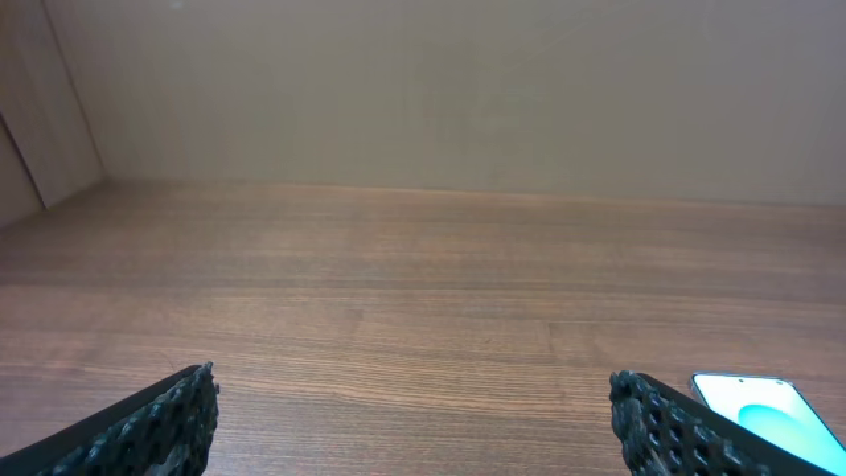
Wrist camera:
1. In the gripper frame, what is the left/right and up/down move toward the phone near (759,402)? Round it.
23 cm right, 16 cm down
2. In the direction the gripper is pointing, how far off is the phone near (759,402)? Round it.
Approximately 14 cm
